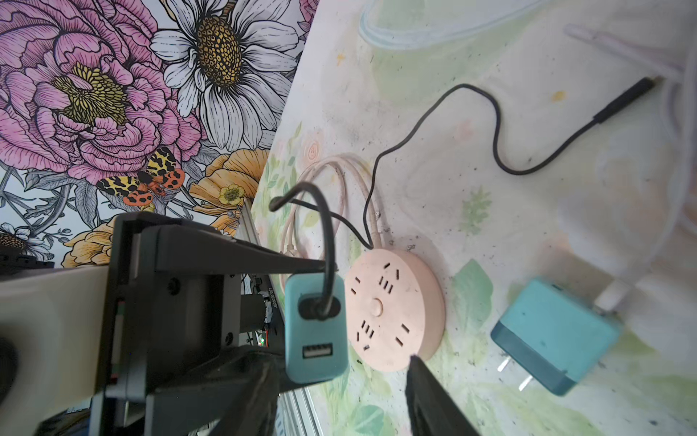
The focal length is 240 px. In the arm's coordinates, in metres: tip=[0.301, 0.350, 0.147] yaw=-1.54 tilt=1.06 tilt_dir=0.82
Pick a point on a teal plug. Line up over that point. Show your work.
Teal plug: at (314, 328)
Where the gripper would land: (489, 328)
Gap right in the image: about -0.012 m
Gap up in the image: about 0.011 m
Image right, in the arm's axes = (cos(yaw), sin(yaw)) = (cos(-1.54), sin(-1.54)) = (0.031, -1.000)
Image up, in the arm's axes = (-sin(yaw), cos(yaw)) = (1.000, 0.031)
Move = gap right * image right + gap up * image up = -0.012 * (0.031, -1.000) + 0.011 * (1.000, 0.031) = (0.011, 0.012) m
New position = tip + move = (0.301, 0.350) + (0.011, 0.012) = (0.312, 0.362) m
Length of the move = sqrt(0.011^2 + 0.012^2) = 0.016 m
Lined up to begin with (within 0.02 m)? 0.016 < 0.02, so yes
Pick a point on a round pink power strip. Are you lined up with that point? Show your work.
Round pink power strip: at (392, 309)
Where the gripper would land: (489, 328)
Gap right in the image: about -0.065 m
Gap up in the image: about 0.008 m
Image right, in the arm's axes = (cos(yaw), sin(yaw)) = (cos(-1.54), sin(-1.54)) = (0.031, -1.000)
Image up, in the arm's axes = (-sin(yaw), cos(yaw)) = (1.000, 0.031)
Move = gap right * image right + gap up * image up = -0.065 * (0.031, -1.000) + 0.008 * (1.000, 0.031) = (0.006, 0.065) m
New position = tip + move = (0.301, 0.350) + (0.006, 0.065) = (0.307, 0.415) m
Length of the move = sqrt(0.006^2 + 0.065^2) = 0.065 m
Lined up (within 0.02 m)? 0.065 >= 0.02, so no
